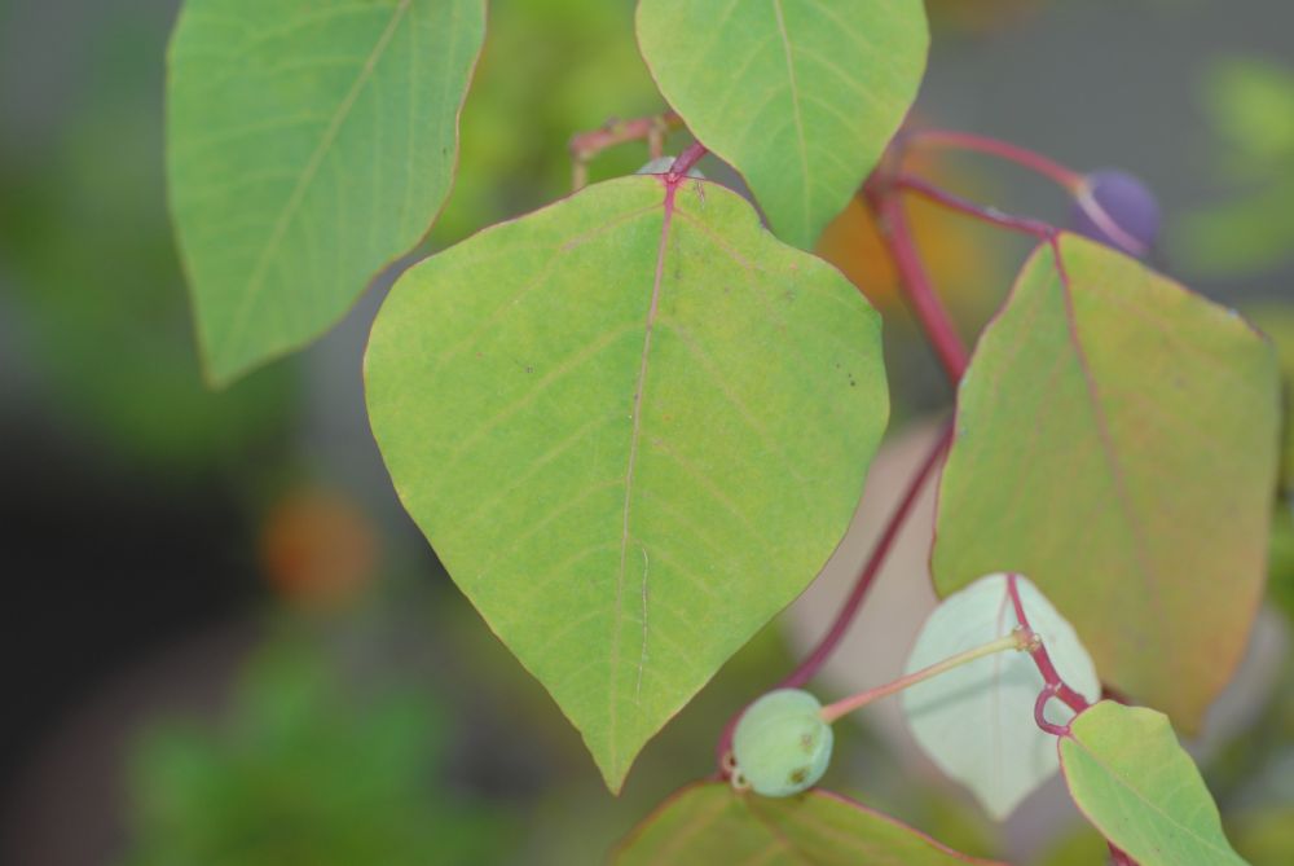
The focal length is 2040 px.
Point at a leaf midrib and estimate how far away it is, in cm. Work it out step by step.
Location: (629, 486)
Edges: (614, 755), (665, 180)
Apparent span = √((665 - 614)² + (755 - 180)²) = 577 px
Actual span ≈ 4.1 cm
Distance = focal length × actual span / apparent span = 2040 × 4.1 / 577 = 14.5 cm
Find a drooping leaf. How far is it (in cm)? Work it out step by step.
Location: (625, 435)
Edges: (615, 787), (636, 176)
Apparent span = √((636 - 615)² + (787 - 176)²) = 611 px
Actual span ≈ 4.3 cm
Distance = focal length × actual span / apparent span = 2040 × 4.3 / 611 = 14.4 cm
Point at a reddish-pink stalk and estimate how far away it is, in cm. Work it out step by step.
Location: (855, 590)
Edges: (723, 774), (951, 427)
Apparent span = √((951 - 723)² + (774 - 427)²) = 415 px
Actual span ≈ 3.5 cm
Distance = focal length × actual span / apparent span = 2040 × 3.5 / 415 = 17.2 cm
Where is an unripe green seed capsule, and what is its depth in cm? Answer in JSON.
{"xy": [782, 743], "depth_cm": 15.8}
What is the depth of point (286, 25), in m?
0.163
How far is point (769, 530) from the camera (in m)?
0.144
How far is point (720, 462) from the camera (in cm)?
14.4
